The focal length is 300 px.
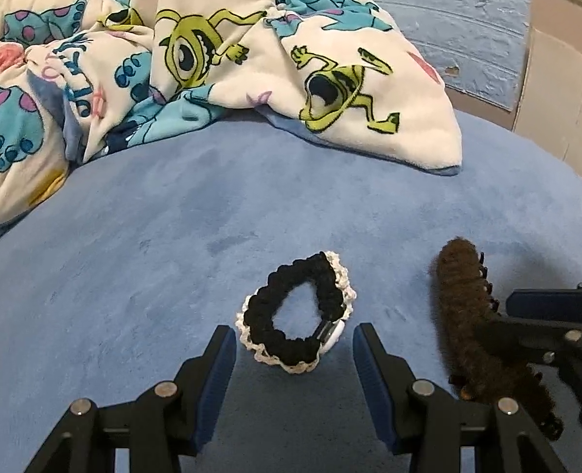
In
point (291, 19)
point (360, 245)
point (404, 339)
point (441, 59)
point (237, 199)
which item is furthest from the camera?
point (441, 59)

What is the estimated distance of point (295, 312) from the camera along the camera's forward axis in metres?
0.177

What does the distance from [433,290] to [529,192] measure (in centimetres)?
17.9

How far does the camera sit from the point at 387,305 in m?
0.171

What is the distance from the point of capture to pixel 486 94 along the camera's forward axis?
0.437 metres

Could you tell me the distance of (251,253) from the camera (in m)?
0.212

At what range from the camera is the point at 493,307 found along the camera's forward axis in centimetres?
13.4

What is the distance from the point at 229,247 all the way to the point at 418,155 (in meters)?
0.188

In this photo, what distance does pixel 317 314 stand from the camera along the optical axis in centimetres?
17.5

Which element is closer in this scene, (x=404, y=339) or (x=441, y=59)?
(x=404, y=339)

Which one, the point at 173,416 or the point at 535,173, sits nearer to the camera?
the point at 173,416

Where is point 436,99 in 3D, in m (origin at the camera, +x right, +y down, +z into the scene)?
(0.154, -0.149, 0.269)

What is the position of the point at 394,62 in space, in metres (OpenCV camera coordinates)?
(0.107, -0.184, 0.261)

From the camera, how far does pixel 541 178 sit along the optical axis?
247 millimetres

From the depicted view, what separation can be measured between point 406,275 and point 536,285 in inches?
4.10

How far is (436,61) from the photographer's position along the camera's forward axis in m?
0.475

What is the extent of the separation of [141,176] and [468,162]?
363 mm

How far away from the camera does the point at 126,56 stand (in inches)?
14.62

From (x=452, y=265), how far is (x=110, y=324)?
0.757 ft

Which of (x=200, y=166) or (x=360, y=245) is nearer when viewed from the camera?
(x=360, y=245)

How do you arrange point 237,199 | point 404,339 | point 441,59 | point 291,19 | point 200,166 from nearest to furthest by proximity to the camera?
point 404,339 < point 237,199 < point 200,166 < point 291,19 < point 441,59

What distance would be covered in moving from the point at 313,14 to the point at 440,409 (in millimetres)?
471

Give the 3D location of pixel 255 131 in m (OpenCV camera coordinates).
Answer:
(-0.042, -0.127, 0.343)
